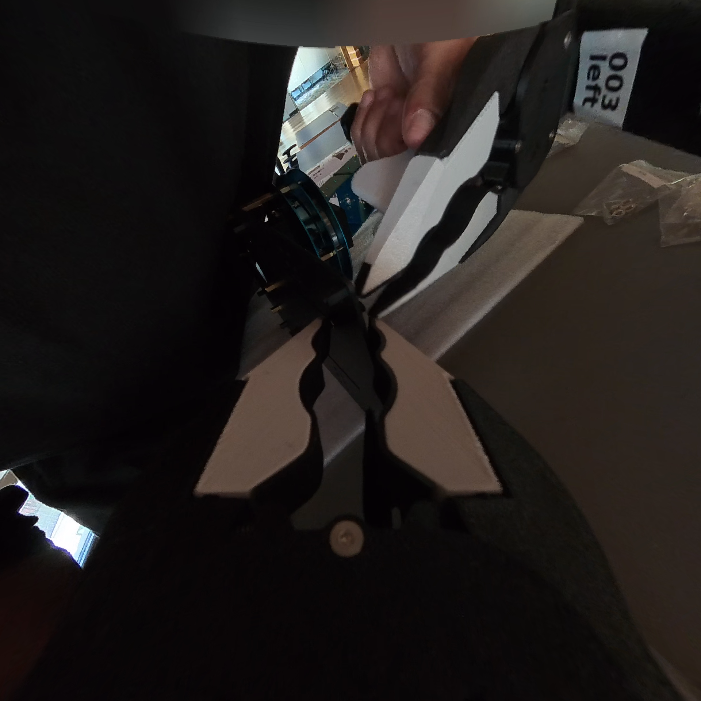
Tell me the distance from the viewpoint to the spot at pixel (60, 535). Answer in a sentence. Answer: The estimated depth of the spot at pixel (60, 535) from the camera is 1371 mm.
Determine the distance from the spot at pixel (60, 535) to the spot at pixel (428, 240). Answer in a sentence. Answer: The distance separating the spot at pixel (60, 535) and the spot at pixel (428, 240) is roughly 2064 mm.
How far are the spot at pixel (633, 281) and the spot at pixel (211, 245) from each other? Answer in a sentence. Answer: The vector from the spot at pixel (633, 281) to the spot at pixel (211, 245) has a length of 285 mm.
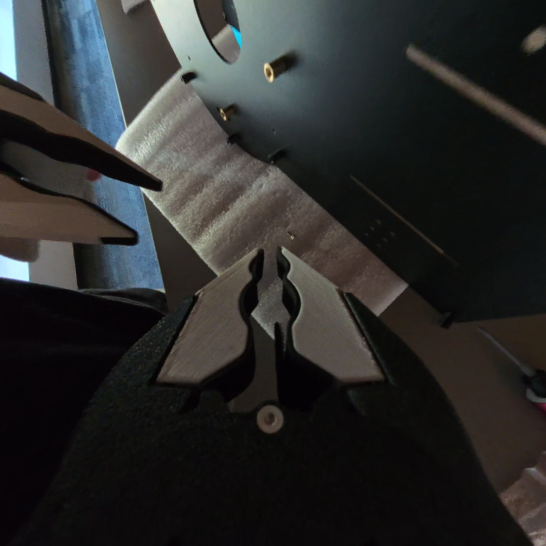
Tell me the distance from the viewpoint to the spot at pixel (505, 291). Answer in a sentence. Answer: The estimated depth of the spot at pixel (505, 291) from the camera is 97 mm.
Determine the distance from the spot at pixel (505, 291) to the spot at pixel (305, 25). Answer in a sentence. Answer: The distance separating the spot at pixel (505, 291) and the spot at pixel (305, 25) is roughly 134 mm.
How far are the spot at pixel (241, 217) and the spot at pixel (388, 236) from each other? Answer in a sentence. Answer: The vector from the spot at pixel (241, 217) to the spot at pixel (388, 236) has a length of 104 mm.
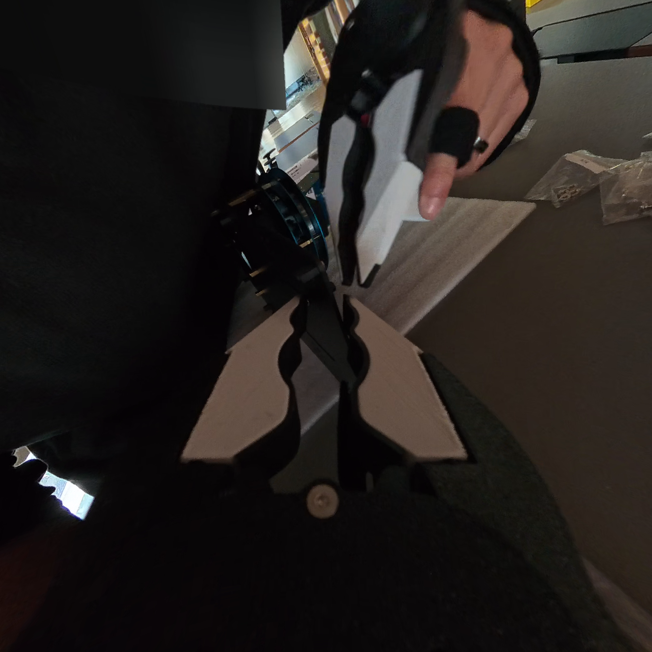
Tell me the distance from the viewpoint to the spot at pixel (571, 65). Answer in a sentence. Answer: The estimated depth of the spot at pixel (571, 65) from the camera is 350 mm.
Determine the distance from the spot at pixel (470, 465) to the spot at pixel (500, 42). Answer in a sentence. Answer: The distance separating the spot at pixel (470, 465) and the spot at pixel (500, 42) is roughly 211 mm.
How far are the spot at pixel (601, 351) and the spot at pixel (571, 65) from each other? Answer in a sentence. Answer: The vector from the spot at pixel (601, 351) to the spot at pixel (571, 65) has a length of 433 mm.
